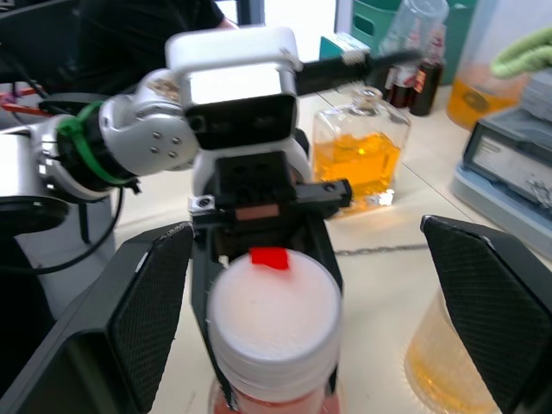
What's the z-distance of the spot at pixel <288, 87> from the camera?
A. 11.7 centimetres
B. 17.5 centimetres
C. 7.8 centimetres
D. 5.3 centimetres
A
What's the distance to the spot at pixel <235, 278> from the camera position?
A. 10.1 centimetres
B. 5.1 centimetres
A
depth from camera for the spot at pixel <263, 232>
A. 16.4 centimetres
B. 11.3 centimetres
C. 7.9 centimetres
A
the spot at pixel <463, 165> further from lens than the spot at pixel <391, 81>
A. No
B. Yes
A
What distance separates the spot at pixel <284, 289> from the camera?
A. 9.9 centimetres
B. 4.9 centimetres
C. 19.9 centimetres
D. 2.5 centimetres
A
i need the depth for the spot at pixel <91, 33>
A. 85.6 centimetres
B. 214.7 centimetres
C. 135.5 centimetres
A
